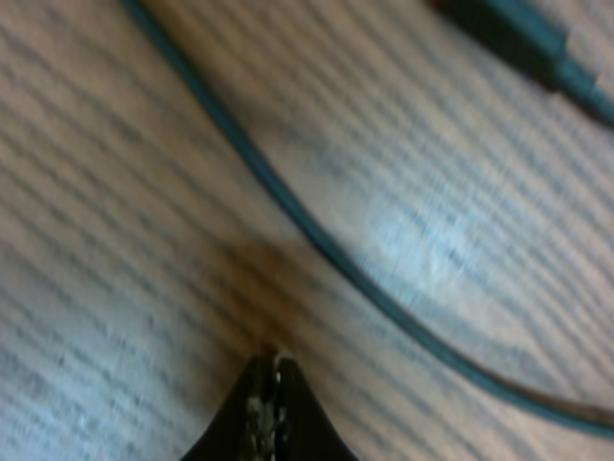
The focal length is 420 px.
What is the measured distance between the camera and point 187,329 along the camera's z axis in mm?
95

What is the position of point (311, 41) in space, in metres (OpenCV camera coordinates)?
(0.001, -0.040, 0.088)

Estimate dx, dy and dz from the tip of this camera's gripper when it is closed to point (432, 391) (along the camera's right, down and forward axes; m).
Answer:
(0.039, 0.006, 0.009)

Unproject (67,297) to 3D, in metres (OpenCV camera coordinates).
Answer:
(-0.055, 0.015, 0.090)

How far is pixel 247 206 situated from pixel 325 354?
40mm

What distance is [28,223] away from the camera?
0.285ft

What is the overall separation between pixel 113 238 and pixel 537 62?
0.100 metres

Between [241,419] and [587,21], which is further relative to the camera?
[587,21]

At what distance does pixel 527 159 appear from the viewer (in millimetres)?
97

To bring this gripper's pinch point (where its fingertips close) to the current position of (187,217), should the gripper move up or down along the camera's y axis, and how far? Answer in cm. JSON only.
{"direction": "up", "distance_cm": 3.7}

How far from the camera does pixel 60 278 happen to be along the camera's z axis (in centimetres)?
9.0

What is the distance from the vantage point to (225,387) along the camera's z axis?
0.098 meters

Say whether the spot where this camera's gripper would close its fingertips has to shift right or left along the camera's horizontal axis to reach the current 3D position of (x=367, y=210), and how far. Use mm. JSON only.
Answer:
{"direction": "right", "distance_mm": 21}

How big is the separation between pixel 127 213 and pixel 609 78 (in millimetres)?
111

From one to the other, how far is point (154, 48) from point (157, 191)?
0.030 m

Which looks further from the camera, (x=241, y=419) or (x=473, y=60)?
(x=473, y=60)

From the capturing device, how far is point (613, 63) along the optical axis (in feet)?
0.314

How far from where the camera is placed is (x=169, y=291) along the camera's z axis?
0.305 feet

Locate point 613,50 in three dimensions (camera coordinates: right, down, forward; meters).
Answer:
(0.067, -0.039, 0.095)

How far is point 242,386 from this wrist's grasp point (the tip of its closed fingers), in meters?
0.021

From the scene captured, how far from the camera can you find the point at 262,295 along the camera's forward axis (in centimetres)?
9.5

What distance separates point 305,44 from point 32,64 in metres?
0.057

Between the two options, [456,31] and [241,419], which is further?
[456,31]

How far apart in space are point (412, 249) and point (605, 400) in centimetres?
6.5

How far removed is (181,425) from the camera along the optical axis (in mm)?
98
